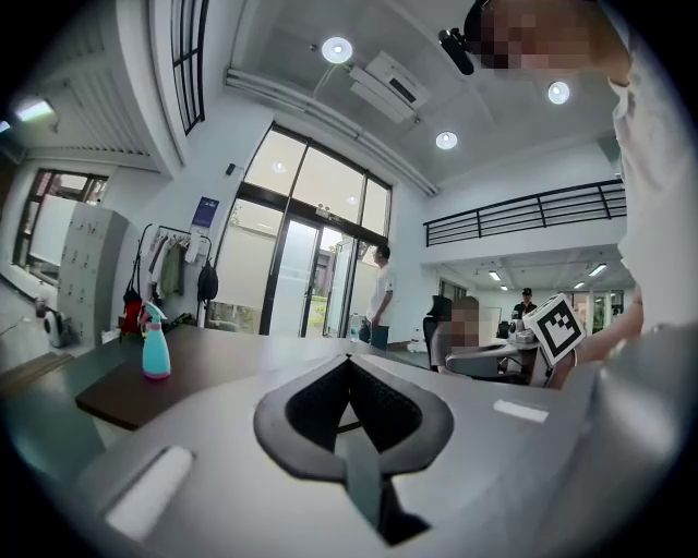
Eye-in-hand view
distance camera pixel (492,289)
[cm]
534.0 centimetres

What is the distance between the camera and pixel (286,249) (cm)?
280.6 centimetres

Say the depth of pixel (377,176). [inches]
160.5 inches

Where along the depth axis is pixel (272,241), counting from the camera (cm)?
267.4 centimetres

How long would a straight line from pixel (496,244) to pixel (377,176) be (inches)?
134.7 inches

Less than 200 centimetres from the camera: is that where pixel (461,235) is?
no

